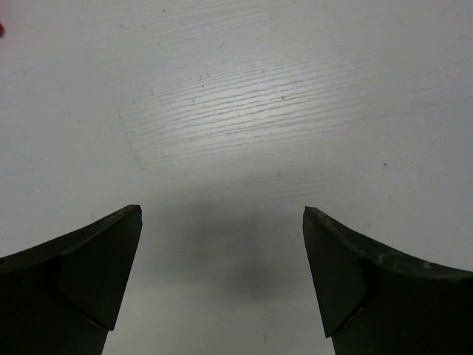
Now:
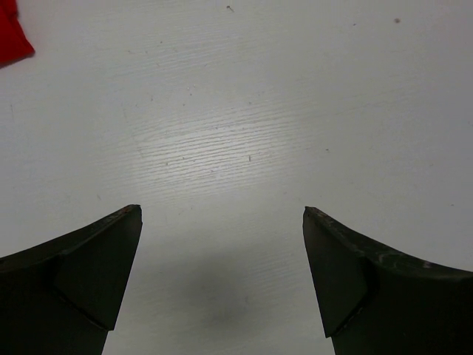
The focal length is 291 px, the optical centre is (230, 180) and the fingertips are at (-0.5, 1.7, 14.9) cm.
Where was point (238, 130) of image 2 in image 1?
[265, 136]
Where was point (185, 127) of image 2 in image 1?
[194, 131]
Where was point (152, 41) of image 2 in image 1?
[152, 10]
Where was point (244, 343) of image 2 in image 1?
out of view
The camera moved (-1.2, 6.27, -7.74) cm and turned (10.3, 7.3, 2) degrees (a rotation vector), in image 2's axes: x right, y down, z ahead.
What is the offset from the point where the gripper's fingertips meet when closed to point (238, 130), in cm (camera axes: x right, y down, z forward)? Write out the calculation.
Same point in image 1: (265, 136)
Lens distortion: small
Corrected for the turn = (265, 136) rotated by (-10.3, -7.3, -2) degrees = (227, 188)
Shift in y = 188 - 130 = 58 px
Pixels from centre = 188 - 180 = 8 px
Depth = (focal length * move down - pixels from centre * move ahead) / shift = (291 * 6.27 - 8 * (-7.74)) / 58 = (1824.57 - (-61.92)) / 58 = 1886.49 / 58 = 32.5 cm
Right of the camera = (x - centre x) * depth / focal length = (238 - 230) * 32.5 / 291 = 0.9 cm
Down from the camera = (y - centre y) * depth / focal length = (130 - 180) * 32.5 / 291 = -5.6 cm
From the fingertips = (right, down, depth) - fingertips = (0.9, -5.6, 32.5) - (-0.5, 1.7, 14.9) = (1.4, -7.3, 17.6) cm
Would the fingertips close on that exact spot? no
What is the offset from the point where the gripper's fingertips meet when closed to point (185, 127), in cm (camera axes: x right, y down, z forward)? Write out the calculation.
Same point in image 1: (194, 131)
Lens distortion: small
Corrected for the turn = (194, 131) rotated by (-10.3, -7.3, -2) degrees = (155, 185)
Shift in y = 185 - 127 = 58 px
Pixels from centre = 185 - 180 = 5 px
Depth = (focal length * move down - pixels from centre * move ahead) / shift = (291 * 6.27 - 5 * (-7.74)) / 58 = (1824.57 - (-38.7)) / 58 = 1863.27 / 58 = 32.1 cm
Right of the camera = (x - centre x) * depth / focal length = (185 - 230) * 32.1 / 291 = -5.0 cm
Down from the camera = (y - centre y) * depth / focal length = (127 - 180) * 32.1 / 291 = -5.8 cm
From the fingertips = (right, down, depth) - fingertips = (-5.0, -5.8, 32.1) - (-0.5, 1.7, 14.9) = (-4.5, -7.5, 17.2) cm
Would the fingertips close on that exact spot? no
